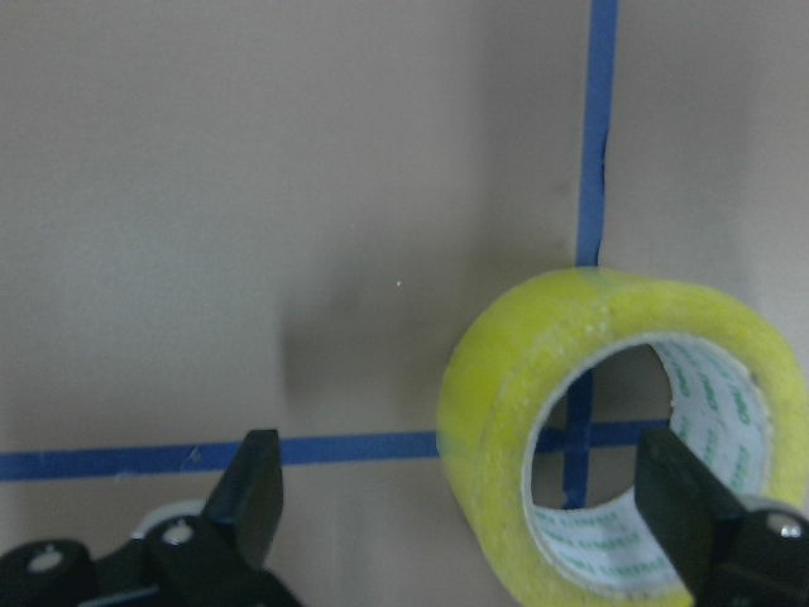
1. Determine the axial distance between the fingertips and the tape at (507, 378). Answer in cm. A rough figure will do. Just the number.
1
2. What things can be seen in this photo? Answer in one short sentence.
A roll of tape, blue lines on a grey surface, and two gripper fingers are in view.
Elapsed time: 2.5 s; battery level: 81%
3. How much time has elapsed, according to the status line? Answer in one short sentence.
The elapsed time is 2.5 seconds.
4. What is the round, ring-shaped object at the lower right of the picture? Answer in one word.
Tape
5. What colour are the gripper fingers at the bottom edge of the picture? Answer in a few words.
They are black.
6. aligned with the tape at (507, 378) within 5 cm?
Yes.
